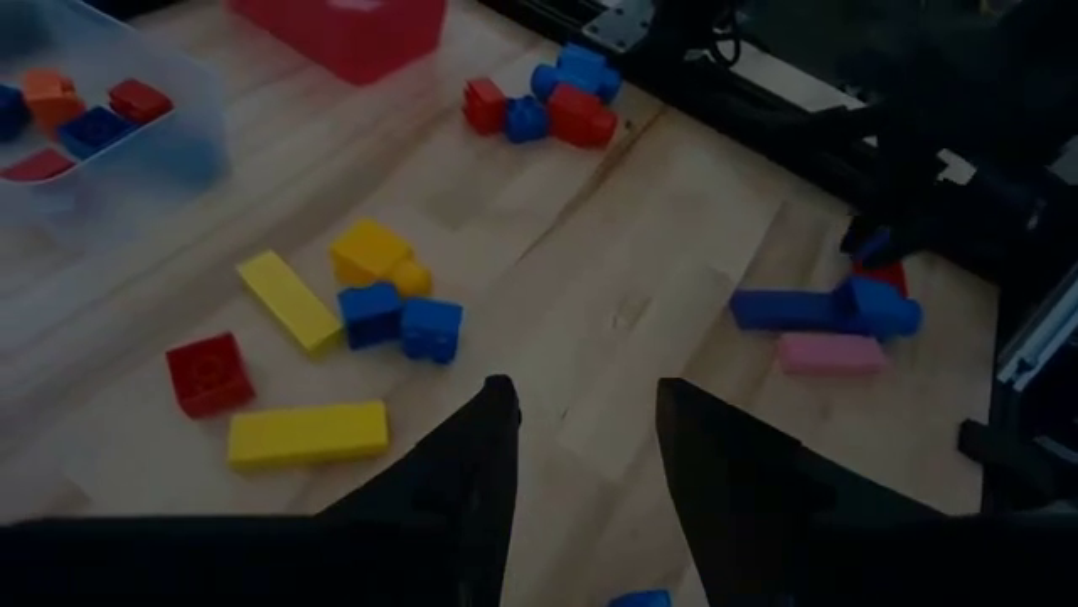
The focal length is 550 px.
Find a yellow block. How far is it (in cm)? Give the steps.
Position in the image: (287, 437)
Endpoints: (230, 443), (385, 427)
Apparent size = √((385 - 230)² + (443 - 427)²) = 156 px
Real size ≈ 7.4 cm
Depth = focal length × real size / apparent size = 550 × 7.4 / 156 = 26.1 cm
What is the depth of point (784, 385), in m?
0.364
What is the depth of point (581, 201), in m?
0.425
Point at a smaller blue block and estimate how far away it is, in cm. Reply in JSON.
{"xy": [98, 127], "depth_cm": 34.1}
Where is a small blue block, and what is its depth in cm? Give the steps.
Position in the image: (373, 304)
Endpoints: (344, 320), (401, 307)
Apparent size = √((401 - 344)² + (320 - 307)²) = 58 px
Real size ≈ 3.1 cm
Depth = focal length × real size / apparent size = 550 × 3.1 / 58 = 29.4 cm
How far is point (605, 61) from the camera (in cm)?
52.0
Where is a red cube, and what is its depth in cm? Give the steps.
Position in the image: (211, 381)
Endpoints: (199, 342), (220, 410)
Apparent size = √((220 - 199)² + (410 - 342)²) = 71 px
Real size ≈ 3.6 cm
Depth = focal length × real size / apparent size = 550 × 3.6 / 71 = 27.9 cm
